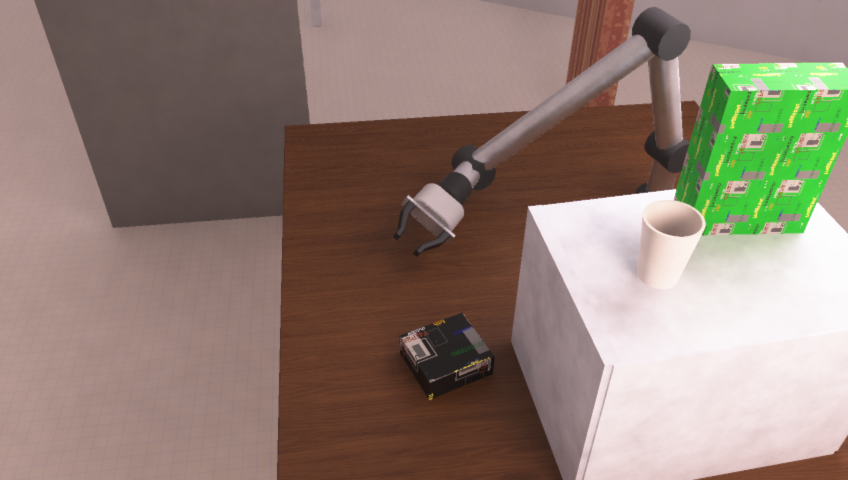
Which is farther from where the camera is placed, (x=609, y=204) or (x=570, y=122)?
(x=570, y=122)

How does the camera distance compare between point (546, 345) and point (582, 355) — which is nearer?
point (582, 355)

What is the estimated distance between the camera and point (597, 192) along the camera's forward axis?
144.0 centimetres

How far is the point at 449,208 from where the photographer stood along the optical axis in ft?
4.094

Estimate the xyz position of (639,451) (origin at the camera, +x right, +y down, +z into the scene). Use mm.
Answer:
(259, 254, 904)

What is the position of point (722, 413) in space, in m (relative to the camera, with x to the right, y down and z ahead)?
(0.351, 0.204, 0.885)

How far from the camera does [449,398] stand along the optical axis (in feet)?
3.520

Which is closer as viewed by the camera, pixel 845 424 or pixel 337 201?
pixel 845 424

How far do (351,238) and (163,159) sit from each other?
1.138m

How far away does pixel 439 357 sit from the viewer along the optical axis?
1076mm

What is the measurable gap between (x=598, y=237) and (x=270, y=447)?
1.141 meters

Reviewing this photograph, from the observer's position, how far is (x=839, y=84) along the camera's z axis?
2.683 feet

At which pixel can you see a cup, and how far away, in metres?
(664, 249), 0.821 metres

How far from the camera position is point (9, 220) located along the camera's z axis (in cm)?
240.8

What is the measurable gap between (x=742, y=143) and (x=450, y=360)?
482 mm

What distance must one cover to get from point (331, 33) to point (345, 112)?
2.260 ft

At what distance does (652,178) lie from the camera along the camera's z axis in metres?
1.350

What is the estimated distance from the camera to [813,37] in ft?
10.461
